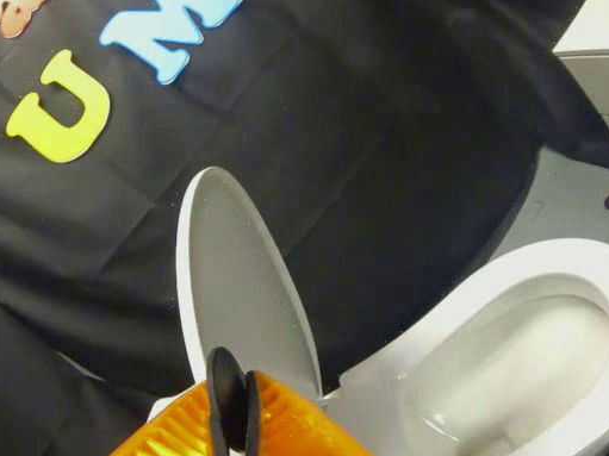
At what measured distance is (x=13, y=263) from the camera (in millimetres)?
887

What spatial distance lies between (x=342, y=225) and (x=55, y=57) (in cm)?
95.8

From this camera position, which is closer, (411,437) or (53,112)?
(411,437)

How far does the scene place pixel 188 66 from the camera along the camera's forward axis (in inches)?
34.92

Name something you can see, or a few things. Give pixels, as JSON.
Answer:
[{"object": "toilet lid", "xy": [241, 281]}, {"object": "toilet bowl", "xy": [533, 364]}]

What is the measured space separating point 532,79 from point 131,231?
124.7 cm

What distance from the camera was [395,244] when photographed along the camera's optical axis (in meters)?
1.065

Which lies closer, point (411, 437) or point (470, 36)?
point (411, 437)

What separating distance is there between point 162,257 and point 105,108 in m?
0.481

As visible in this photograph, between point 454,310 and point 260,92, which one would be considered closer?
point 454,310

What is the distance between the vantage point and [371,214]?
1.037 metres

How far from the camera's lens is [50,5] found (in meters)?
0.777

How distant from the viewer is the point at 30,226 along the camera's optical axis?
2.895ft

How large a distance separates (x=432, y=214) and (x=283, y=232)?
1.389ft

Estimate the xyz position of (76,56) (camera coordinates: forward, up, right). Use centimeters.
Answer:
(82.9, 53.8, -59.7)

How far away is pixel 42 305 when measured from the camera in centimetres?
93.6

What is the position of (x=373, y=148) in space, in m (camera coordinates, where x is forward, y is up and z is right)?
(1.002, 0.237, 0.187)

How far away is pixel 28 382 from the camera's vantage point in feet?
2.726
